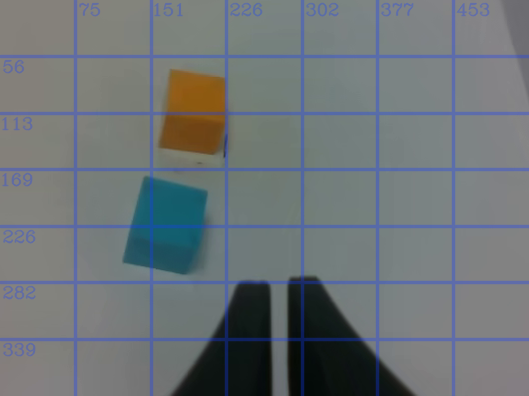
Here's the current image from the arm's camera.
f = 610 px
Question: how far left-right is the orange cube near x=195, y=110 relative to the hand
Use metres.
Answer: left by 0.033 meters

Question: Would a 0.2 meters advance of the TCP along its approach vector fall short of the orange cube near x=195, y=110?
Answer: yes

